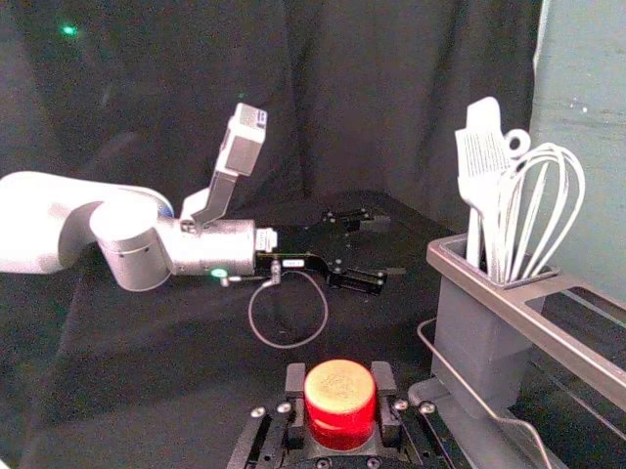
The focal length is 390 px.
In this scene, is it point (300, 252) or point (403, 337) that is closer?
point (300, 252)

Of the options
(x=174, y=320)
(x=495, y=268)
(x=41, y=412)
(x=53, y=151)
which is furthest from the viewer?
(x=53, y=151)

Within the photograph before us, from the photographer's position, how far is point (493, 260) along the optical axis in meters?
0.261

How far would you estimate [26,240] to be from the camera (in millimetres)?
345

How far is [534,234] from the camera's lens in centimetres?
86.6

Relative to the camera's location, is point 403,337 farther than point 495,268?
Yes

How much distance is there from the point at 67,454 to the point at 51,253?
0.573 ft

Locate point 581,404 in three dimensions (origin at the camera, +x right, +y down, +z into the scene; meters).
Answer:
(0.247, 0.155, 0.350)

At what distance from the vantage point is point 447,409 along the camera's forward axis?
0.335 m

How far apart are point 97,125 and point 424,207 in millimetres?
719

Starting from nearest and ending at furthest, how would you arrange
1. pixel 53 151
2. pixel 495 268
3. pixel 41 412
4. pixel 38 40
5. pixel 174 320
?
pixel 495 268 → pixel 41 412 → pixel 174 320 → pixel 38 40 → pixel 53 151

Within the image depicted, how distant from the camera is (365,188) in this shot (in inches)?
34.87

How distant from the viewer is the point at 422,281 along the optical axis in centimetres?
54.0

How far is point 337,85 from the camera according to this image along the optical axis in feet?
2.531

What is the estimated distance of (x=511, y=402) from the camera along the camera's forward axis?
0.295 meters

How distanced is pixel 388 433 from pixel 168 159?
0.729 m

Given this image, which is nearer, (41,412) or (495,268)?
(495,268)

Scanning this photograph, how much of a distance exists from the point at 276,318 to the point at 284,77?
47.6 centimetres

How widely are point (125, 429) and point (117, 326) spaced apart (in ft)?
0.530

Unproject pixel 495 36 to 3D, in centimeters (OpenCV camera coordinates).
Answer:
(36.3, -39.5, 75.7)

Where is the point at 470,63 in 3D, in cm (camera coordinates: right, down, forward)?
(32.6, -35.3, 78.6)

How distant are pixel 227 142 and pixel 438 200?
0.739 m

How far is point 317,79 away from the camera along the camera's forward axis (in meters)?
0.758
